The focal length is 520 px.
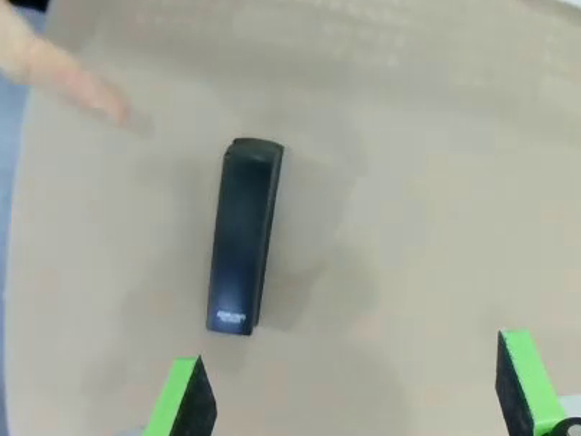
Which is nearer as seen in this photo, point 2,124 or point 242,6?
point 242,6

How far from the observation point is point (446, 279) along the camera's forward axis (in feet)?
1.124

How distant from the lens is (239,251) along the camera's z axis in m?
0.287

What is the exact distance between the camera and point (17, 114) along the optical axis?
1.210m

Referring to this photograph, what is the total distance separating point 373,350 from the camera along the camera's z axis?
1.134 ft

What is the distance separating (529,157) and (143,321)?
0.289m

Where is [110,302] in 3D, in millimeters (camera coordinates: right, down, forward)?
(-123, 58, 339)

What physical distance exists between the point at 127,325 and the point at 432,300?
20.9cm

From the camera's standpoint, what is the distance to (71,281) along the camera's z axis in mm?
337

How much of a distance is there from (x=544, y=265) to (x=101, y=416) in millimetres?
339

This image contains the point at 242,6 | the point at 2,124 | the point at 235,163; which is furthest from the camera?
the point at 2,124

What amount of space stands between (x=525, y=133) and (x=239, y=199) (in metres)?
0.205

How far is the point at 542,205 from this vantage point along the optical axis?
1.114 feet

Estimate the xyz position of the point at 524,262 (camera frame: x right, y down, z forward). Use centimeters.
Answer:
(16.5, 3.2, 34.3)

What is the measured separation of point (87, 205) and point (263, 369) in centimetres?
16.3

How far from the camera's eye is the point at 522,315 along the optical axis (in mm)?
346

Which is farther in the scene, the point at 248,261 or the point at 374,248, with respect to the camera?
the point at 374,248

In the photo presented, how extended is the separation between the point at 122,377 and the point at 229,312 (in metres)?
0.109

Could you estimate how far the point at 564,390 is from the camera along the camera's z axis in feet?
1.158

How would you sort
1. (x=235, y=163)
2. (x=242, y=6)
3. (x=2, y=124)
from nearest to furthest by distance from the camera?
(x=235, y=163) < (x=242, y=6) < (x=2, y=124)

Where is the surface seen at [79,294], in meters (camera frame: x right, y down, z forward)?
(-0.145, 0.053, 0.338)

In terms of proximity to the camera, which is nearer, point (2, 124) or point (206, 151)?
point (206, 151)

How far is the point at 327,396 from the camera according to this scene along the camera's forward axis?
34.8cm
